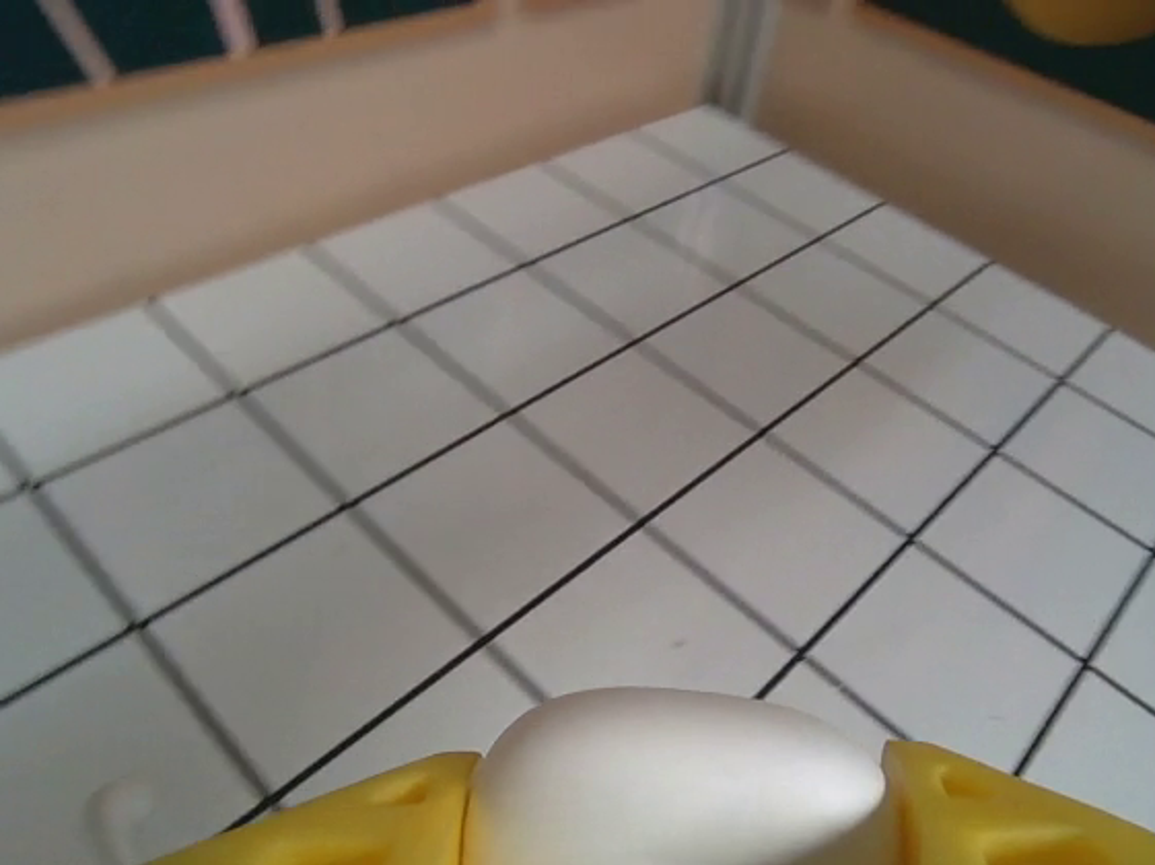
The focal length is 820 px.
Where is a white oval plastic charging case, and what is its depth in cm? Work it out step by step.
Position in the image: (666, 839)
Edge pixels: (464, 839), (898, 839)
Size in pixels = 898 − 464 = 434 px
True size ≈ 4.1 cm
Depth = focal length × true size / size in pixels = 820 × 4.1 / 434 = 7.7 cm
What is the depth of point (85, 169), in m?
0.409
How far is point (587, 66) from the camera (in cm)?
62.9
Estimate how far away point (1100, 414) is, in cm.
51.6
